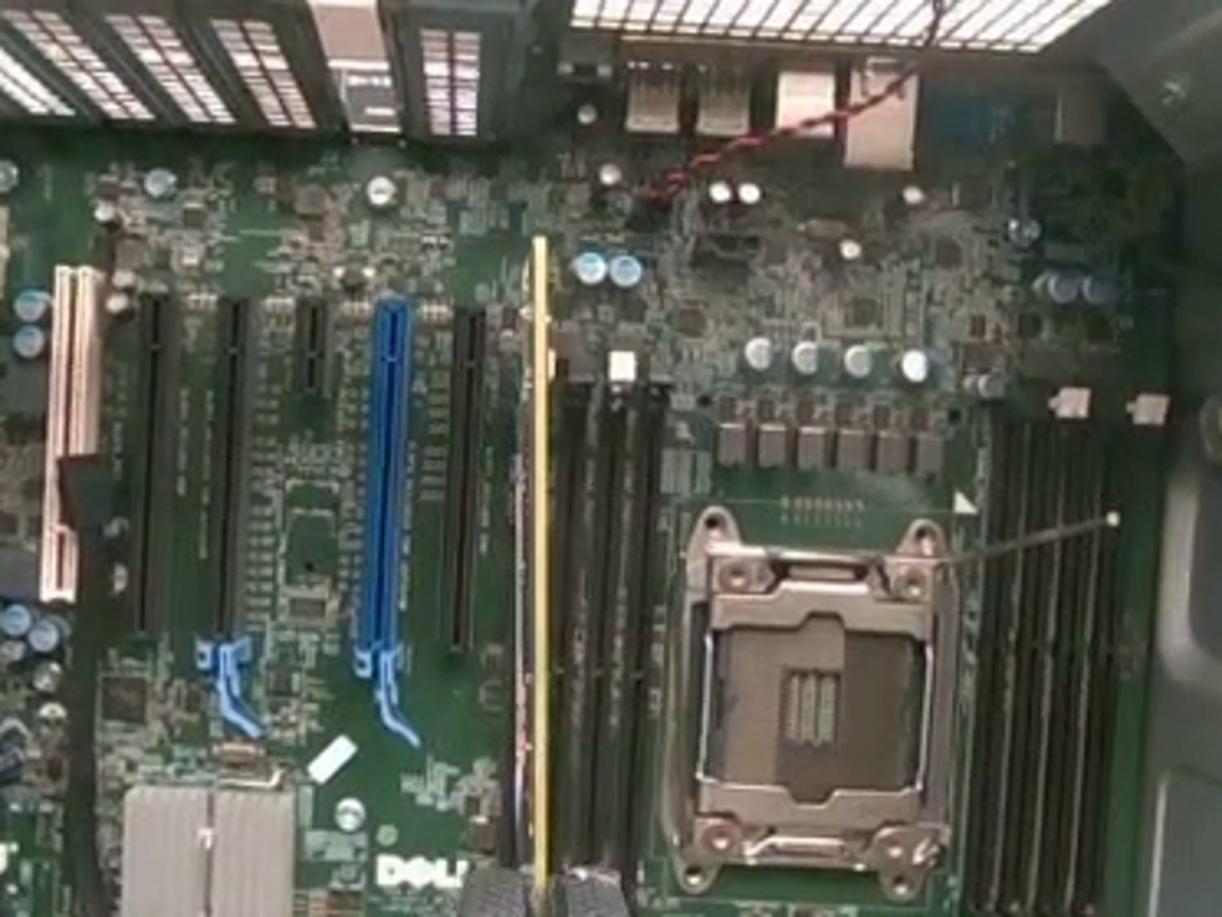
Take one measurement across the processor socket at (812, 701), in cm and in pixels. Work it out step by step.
Real size ≈ 8.3 cm
Endpoints: (805, 865), (819, 553)
Apparent size = √((819 - 805)² + (865 - 553)²) = 312 px
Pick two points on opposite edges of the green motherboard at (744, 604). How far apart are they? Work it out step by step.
Real size ≈ 30.5 cm
Endpoints: (2, 609), (1151, 602)
Apparent size = √((1151 - 2)² + (609 - 602)²) = 1149 px
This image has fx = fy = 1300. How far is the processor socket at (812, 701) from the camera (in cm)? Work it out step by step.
Distance = focal length × real size / apparent size = 1300 × 8.3 / 312 = 34.6 cm
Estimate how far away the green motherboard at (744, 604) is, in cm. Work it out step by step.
Distance = focal length × real size / apparent size = 1300 × 30.5 / 1149 = 34.5 cm
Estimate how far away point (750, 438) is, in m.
0.341
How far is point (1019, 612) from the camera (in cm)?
34.3
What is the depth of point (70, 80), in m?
0.294
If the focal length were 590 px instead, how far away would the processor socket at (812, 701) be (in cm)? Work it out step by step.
Distance = focal length × real size / apparent size = 590 × 8.3 / 312 = 15.7 cm
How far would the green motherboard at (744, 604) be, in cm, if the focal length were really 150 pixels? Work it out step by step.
Distance = focal length × real size / apparent size = 150 × 30.5 / 1149 = 4.0 cm
